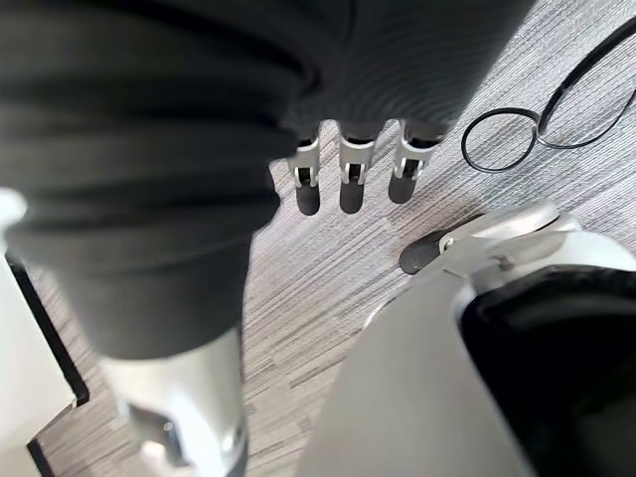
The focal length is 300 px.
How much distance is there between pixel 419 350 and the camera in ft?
0.383

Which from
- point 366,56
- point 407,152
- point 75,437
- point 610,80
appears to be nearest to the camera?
point 366,56

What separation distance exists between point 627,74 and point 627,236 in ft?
0.815

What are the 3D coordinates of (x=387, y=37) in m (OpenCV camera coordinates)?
(0.016, -0.043, 0.060)

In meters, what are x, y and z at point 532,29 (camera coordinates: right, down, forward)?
(0.339, -0.337, 0.451)

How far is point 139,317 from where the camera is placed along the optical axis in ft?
0.198

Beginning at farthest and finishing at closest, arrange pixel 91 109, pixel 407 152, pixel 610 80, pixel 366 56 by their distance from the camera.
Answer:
pixel 610 80 → pixel 407 152 → pixel 366 56 → pixel 91 109

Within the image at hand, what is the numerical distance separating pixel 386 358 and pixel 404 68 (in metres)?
0.101

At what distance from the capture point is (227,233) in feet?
0.199

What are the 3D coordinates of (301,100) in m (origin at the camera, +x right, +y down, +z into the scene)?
(-0.002, -0.034, 0.068)

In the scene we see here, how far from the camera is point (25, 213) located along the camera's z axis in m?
0.049

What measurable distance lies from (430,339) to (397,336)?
0.049 feet

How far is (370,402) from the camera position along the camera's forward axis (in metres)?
0.108

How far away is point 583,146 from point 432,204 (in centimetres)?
23.9

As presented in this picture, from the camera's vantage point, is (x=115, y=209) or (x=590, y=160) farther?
(x=590, y=160)

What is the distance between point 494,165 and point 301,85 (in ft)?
1.860

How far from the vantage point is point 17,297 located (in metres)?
0.963

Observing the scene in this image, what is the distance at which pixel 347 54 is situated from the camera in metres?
0.062

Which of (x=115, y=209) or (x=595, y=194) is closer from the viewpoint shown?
(x=115, y=209)

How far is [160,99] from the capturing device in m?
0.046

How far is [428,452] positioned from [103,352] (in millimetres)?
85

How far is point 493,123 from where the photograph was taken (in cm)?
49.9

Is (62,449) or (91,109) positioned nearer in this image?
(91,109)
